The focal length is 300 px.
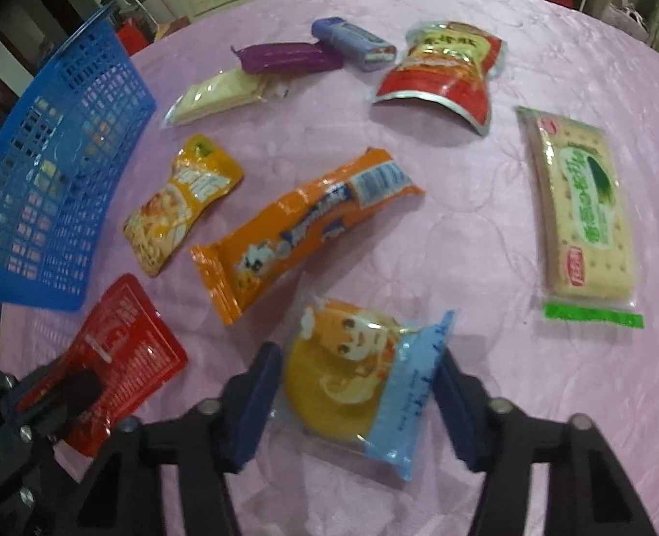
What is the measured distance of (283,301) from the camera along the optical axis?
0.457ft

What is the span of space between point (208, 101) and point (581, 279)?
0.25 m

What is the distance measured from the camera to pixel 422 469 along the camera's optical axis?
0.338 feet

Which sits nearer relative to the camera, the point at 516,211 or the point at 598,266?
the point at 598,266

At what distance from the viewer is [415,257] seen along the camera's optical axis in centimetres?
13.2

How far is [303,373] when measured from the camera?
0.340 ft

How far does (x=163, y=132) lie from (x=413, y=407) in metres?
0.26

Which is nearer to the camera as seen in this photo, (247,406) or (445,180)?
(247,406)

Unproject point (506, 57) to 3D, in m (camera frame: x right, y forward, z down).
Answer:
(0.136, 0.161, -0.170)

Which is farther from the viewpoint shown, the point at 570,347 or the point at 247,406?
the point at 570,347

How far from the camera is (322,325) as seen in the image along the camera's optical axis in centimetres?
10.5

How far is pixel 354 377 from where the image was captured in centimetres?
9.6

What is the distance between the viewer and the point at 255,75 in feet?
0.58

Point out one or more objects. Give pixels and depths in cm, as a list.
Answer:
- cake packet (347,369): 9.8 cm
- orange long packet (299,232): 11.6 cm
- yellow pouch (182,203): 16.6 cm
- green cracker pack (584,212): 10.5 cm
- red-and-yellow pouch (444,68): 14.0 cm
- pale cracker pack (217,94): 18.1 cm

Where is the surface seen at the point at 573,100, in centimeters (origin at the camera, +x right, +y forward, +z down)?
(17.8, 13.8, -12.8)

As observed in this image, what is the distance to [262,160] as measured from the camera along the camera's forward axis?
0.17 m

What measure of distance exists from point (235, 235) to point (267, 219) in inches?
0.60
